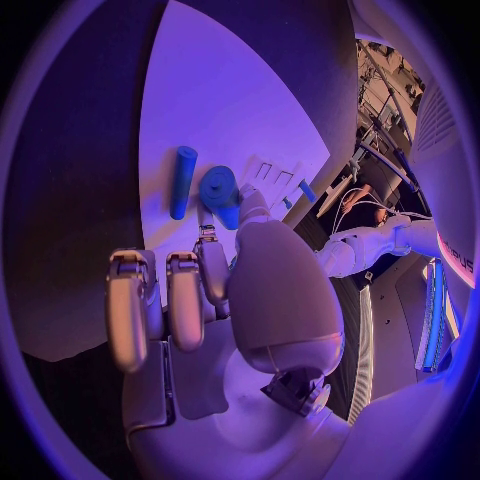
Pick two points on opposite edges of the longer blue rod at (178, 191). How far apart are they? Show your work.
Real span: about 4.9 cm
Edge pixels: (173, 218), (188, 147)
Apparent span = sqrt((188 - 173)^2 + (218 - 147)^2) = 73 px
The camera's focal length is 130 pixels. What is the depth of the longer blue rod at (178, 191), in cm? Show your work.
Distance from the camera = focal length * real span / apparent span = 130 * 4.9 / 73 = 8.7 cm
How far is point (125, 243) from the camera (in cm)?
10.6
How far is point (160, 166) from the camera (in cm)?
8.1
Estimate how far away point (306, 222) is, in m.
1.970
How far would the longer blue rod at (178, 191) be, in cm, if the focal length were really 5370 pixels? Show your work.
Distance from the camera = focal length * real span / apparent span = 5370 * 4.9 / 73 = 360.5 cm
